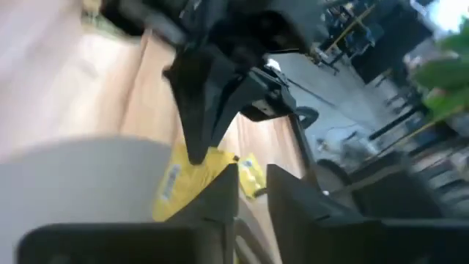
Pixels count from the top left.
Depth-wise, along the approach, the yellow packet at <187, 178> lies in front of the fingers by 56 mm.
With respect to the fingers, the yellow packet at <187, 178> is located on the left.
